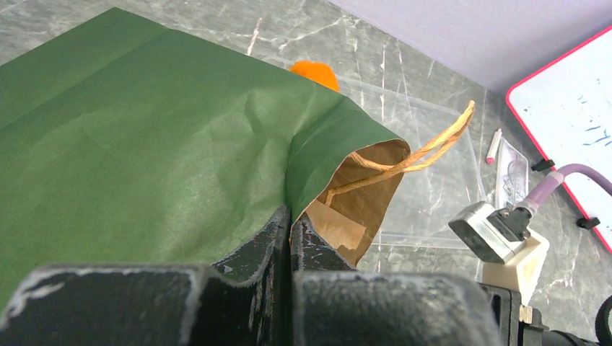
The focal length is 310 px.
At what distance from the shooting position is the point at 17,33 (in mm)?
306

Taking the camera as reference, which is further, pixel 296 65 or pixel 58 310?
pixel 296 65

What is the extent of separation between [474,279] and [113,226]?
461 mm

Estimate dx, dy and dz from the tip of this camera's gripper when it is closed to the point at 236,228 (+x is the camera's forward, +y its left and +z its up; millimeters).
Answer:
(72, 43, -20)

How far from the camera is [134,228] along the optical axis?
0.211 meters

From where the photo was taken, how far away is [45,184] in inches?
8.28

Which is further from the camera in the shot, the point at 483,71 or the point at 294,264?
the point at 483,71

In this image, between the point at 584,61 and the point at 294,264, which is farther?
the point at 584,61

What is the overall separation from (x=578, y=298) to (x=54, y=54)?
0.810 m

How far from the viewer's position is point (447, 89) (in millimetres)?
604

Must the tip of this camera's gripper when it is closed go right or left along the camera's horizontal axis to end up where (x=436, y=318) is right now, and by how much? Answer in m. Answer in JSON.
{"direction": "right", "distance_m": 0.019}

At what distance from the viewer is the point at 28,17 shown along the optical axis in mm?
316

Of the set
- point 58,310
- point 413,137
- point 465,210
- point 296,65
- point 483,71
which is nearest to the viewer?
point 58,310

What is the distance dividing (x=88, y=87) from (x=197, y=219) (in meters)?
0.138

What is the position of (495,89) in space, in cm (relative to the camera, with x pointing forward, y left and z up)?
(67.9, -41.9, 18.9)

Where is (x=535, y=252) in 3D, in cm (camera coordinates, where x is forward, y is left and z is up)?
(20.3, -15.2, -5.1)

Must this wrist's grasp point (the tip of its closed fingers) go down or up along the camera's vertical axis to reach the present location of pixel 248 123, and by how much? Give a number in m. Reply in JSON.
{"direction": "up", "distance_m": 0.058}

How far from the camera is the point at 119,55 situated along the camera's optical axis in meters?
0.259

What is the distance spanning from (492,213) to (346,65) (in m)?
0.356

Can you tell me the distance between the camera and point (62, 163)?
0.216 metres

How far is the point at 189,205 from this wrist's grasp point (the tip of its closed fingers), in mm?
106

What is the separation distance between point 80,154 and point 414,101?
19.37 inches

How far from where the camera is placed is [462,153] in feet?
1.805

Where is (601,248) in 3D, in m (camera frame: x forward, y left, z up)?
(0.635, -0.610, -0.151)

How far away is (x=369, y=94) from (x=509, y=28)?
304 millimetres

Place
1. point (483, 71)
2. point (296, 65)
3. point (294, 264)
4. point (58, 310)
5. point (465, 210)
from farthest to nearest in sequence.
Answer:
point (483, 71)
point (296, 65)
point (465, 210)
point (294, 264)
point (58, 310)

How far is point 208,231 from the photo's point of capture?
0.720 feet
